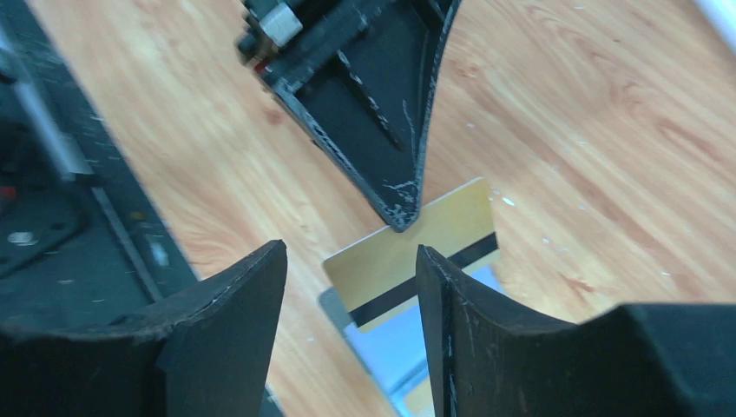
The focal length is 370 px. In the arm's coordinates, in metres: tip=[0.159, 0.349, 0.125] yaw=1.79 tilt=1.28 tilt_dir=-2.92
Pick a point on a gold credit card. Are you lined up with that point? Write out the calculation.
Gold credit card: pixel (369, 269)
Going straight down, the gripper lands at: (351, 261)
Gap right in the image ~ 0.007 m
Gap up in the image ~ -0.002 m
Image right, in the arm's axes = (cos(yaw), sin(yaw)) = (cos(1.79), sin(1.79)) = (-0.217, 0.976)
Image up, in the arm's axes = (-sin(yaw), cos(yaw)) = (-0.976, -0.217)
Move = gap right * image right + gap up * image up = 0.007 * (-0.217, 0.976) + (-0.002) * (-0.976, -0.217) = (0.000, 0.007) m
Goal = tip + move = (0.159, 0.349) + (0.000, 0.007) = (0.159, 0.356) m
Distance to move = sqrt(0.000**2 + 0.007**2) = 0.007 m
Lined up (within 0.02 m)? 0.007 < 0.02, so yes
